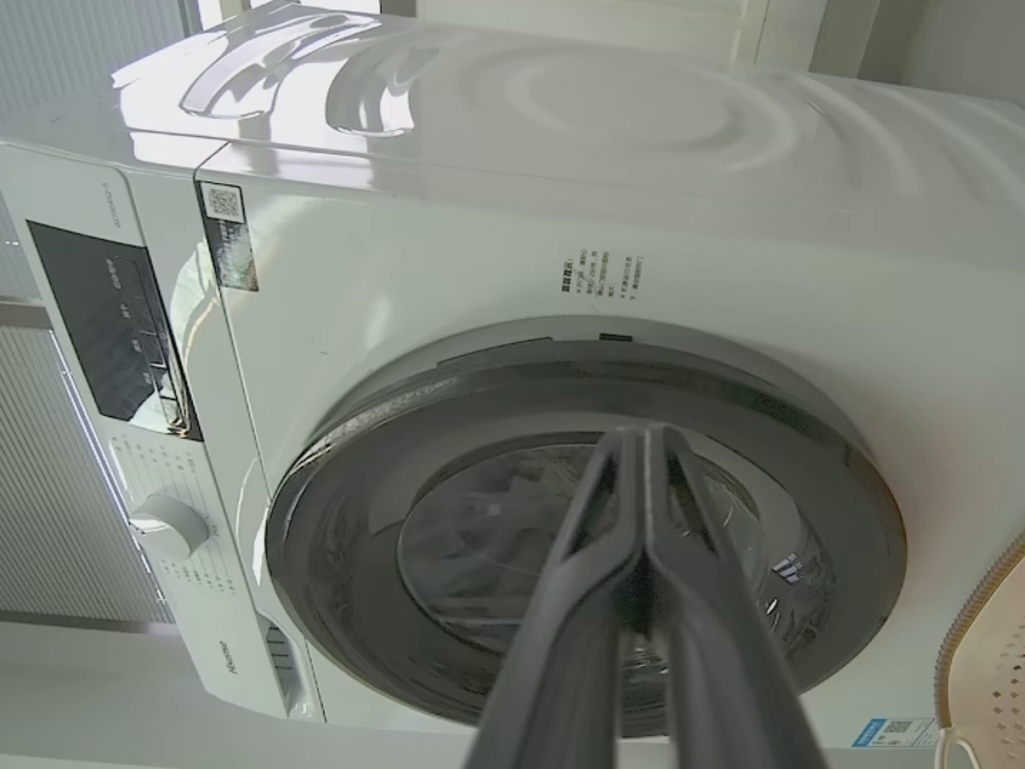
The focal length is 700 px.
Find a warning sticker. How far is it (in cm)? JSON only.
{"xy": [225, 210], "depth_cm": 38.7}
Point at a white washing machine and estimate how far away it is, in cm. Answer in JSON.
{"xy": [422, 246], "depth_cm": 39.6}
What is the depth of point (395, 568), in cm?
54.0
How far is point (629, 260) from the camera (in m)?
0.40
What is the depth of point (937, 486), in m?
0.50
